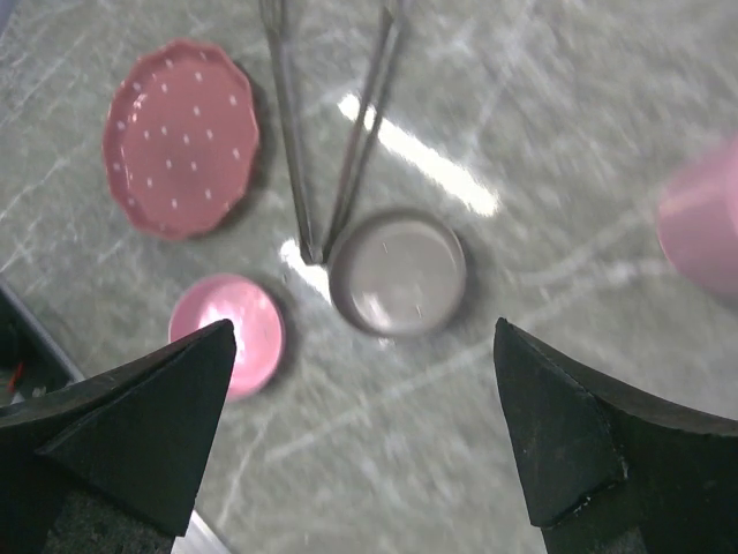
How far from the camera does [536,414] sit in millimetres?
107

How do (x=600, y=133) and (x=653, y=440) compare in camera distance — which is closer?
(x=653, y=440)

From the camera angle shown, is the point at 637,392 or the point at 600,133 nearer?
the point at 637,392

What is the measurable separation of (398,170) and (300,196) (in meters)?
0.096

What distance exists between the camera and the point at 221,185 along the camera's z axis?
0.440 m

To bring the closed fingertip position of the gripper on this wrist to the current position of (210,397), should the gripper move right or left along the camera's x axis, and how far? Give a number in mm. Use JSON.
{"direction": "left", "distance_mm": 43}

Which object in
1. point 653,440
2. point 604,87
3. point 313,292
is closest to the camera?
point 653,440

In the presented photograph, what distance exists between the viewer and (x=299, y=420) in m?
0.425

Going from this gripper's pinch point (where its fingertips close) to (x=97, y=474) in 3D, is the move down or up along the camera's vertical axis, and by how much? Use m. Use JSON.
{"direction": "down", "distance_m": 0.017}

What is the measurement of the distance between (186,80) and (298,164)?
156mm

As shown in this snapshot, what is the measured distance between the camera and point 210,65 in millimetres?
443

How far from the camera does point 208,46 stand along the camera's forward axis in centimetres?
42.9

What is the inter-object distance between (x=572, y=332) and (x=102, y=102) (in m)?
0.545

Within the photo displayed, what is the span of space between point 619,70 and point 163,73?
0.426 metres

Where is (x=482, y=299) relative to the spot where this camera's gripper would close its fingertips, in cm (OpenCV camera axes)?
(9.0, 0.2, 21.7)

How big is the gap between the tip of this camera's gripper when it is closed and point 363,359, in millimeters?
259

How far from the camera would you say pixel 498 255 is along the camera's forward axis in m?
0.361

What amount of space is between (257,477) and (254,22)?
1.456 ft

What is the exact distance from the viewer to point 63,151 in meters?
0.532

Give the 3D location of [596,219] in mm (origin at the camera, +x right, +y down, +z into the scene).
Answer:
(163, -41, 336)

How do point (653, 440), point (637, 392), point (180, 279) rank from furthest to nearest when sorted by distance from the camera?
point (180, 279), point (637, 392), point (653, 440)

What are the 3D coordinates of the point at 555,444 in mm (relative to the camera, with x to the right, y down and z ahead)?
(38, 36, 97)

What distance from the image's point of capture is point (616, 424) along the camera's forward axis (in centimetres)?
7.2

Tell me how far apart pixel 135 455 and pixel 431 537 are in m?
0.358

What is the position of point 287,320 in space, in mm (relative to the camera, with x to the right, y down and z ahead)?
(-85, 43, 428)

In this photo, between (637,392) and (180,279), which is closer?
(637,392)

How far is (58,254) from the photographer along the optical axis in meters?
0.537
